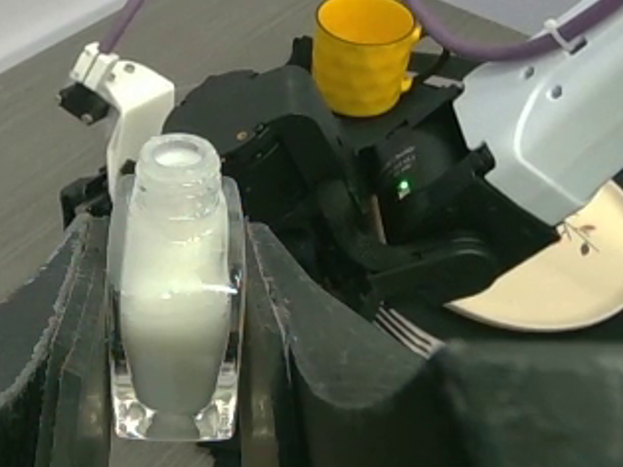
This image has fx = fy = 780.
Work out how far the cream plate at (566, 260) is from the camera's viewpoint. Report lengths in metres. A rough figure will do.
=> about 0.61m
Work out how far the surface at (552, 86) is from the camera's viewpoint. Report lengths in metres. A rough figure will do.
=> about 0.33m
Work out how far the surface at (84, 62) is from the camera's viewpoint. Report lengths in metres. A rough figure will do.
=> about 0.37m
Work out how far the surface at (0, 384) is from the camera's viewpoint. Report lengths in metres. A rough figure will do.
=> about 0.07m
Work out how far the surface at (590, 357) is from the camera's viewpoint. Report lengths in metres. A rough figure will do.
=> about 0.04m
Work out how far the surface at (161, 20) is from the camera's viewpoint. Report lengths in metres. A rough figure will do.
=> about 0.83m
